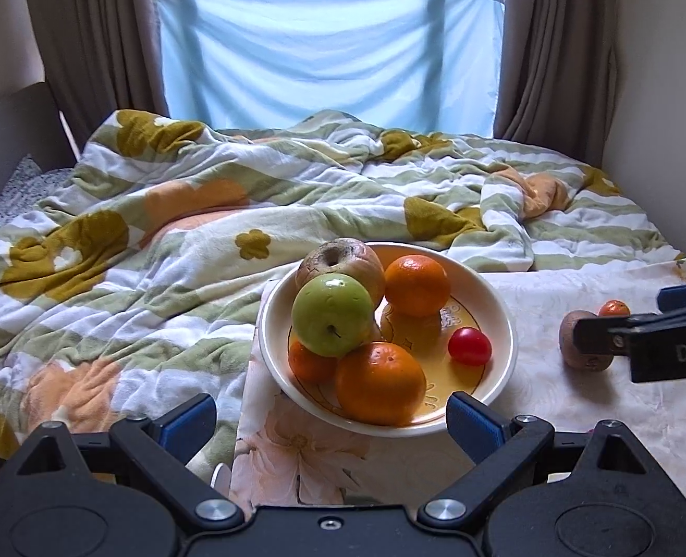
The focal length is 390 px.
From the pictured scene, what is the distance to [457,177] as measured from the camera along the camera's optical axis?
95.5 cm

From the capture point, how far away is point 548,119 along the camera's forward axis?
1254 millimetres

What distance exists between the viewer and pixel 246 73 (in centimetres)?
129.0

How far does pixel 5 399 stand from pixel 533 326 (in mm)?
775

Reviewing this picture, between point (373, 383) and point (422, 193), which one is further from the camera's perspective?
point (422, 193)

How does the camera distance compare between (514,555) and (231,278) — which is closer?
(514,555)

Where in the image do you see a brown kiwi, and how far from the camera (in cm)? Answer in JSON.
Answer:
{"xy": [570, 344], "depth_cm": 27.3}

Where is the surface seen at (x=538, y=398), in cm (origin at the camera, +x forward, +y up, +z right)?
(26.4, -9.0, 15.2)

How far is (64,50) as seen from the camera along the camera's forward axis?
94.2 centimetres

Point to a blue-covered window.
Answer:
(330,50)

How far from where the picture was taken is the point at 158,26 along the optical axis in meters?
1.015

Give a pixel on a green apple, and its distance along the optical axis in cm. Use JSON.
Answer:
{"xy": [332, 313], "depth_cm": 23.0}

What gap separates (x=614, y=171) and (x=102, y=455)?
5.194 ft

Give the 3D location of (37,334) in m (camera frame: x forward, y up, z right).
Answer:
(0.534, -0.088, -0.548)

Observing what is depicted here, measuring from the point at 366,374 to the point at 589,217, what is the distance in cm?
89.5

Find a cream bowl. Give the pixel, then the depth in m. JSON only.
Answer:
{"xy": [505, 362], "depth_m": 0.254}

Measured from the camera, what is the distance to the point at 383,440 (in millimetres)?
242

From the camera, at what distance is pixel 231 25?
1169 millimetres

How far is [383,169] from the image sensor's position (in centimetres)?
102.1

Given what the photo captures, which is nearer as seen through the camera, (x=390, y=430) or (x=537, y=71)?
(x=390, y=430)

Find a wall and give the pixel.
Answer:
(668, 101)

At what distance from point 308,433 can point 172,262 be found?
52.2cm

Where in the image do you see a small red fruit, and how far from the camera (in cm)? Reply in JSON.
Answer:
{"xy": [469, 344], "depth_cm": 27.3}
